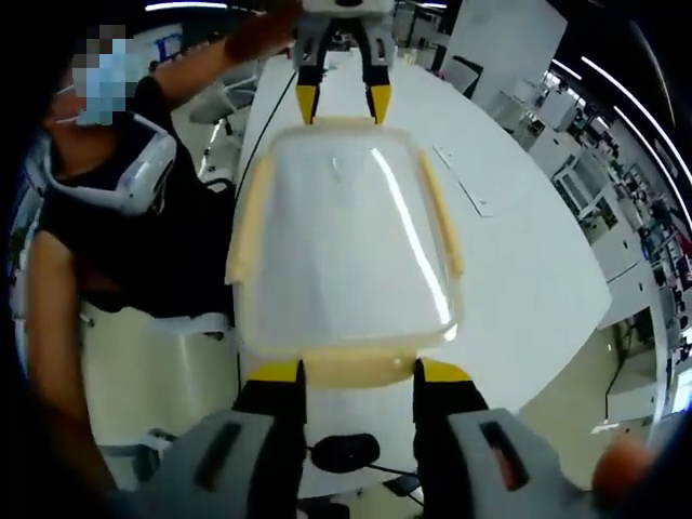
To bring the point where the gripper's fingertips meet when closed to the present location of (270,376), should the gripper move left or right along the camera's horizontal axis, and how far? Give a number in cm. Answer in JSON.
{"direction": "left", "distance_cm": 4.9}

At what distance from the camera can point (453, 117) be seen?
79.6 cm

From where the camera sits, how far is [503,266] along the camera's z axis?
0.45 meters

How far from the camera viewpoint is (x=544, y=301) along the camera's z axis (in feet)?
1.38

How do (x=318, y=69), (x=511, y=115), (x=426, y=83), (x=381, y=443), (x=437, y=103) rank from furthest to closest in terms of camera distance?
(x=511, y=115) > (x=426, y=83) > (x=437, y=103) > (x=381, y=443) > (x=318, y=69)

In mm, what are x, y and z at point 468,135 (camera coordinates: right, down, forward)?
(442, -505, 726)

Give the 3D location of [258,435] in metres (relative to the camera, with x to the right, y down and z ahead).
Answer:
(-0.029, 0.051, 0.048)

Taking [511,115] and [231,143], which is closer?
[231,143]

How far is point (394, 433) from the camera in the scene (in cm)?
28.0

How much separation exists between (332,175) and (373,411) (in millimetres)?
328

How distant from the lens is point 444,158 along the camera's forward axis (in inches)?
24.00

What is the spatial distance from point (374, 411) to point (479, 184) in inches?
24.86

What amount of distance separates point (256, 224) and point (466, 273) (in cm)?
40.7

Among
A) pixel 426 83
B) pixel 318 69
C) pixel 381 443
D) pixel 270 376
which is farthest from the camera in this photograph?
pixel 426 83

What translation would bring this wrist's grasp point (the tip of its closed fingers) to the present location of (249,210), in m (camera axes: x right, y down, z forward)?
(-0.090, -0.093, 0.022)

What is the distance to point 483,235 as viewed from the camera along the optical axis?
482mm

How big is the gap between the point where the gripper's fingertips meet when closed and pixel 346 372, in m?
0.02

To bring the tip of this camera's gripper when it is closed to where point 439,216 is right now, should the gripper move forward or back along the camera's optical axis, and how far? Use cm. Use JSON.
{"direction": "forward", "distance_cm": 3.7}

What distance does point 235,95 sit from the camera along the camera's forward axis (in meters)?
1.27

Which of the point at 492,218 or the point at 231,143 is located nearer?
the point at 492,218

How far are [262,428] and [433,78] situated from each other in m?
1.84

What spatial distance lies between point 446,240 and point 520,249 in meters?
0.49

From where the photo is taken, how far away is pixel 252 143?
55.3 cm

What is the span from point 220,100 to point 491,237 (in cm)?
169.4

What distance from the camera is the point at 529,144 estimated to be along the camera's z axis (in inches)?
109.13

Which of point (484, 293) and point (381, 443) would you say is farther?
point (484, 293)

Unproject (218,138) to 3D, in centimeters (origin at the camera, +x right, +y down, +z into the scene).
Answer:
(-139.2, -124.5, 173.0)
